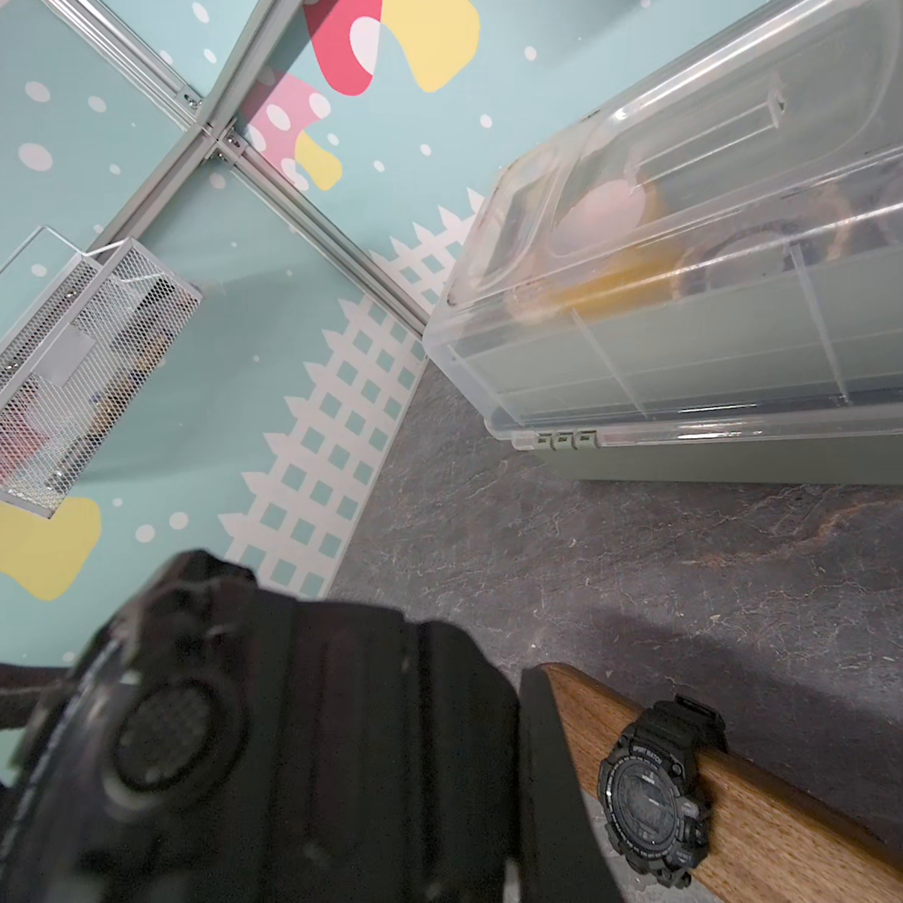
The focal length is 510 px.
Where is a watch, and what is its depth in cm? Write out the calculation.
Location: (651, 798)
Edges: (599, 777), (706, 797)
Size in the image = √((706 - 599)² + (797 - 777)²) = 109 px
Actual size ≈ 5.2 cm
Distance = focal length × actual size / size in the image = 510 × 5.2 / 109 = 24.3 cm
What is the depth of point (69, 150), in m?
0.600
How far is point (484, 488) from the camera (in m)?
0.599
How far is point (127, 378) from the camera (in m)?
0.510
